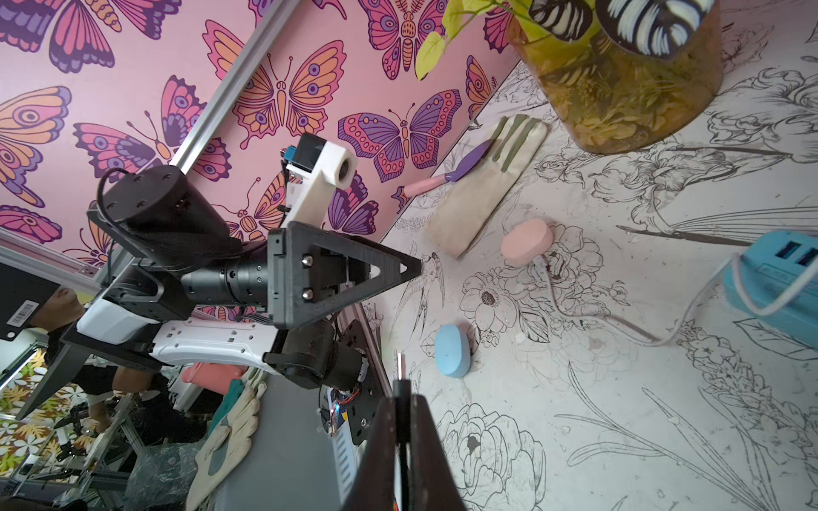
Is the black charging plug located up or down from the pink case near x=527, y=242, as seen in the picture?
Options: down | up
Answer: down
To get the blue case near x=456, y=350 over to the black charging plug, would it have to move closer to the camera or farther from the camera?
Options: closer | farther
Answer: closer
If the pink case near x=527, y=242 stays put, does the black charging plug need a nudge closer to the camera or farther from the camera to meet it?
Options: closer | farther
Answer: farther
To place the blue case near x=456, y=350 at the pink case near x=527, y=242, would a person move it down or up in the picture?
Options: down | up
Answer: up
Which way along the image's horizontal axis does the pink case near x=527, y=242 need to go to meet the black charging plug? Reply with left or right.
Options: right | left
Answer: left
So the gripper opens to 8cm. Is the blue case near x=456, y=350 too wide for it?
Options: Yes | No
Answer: No
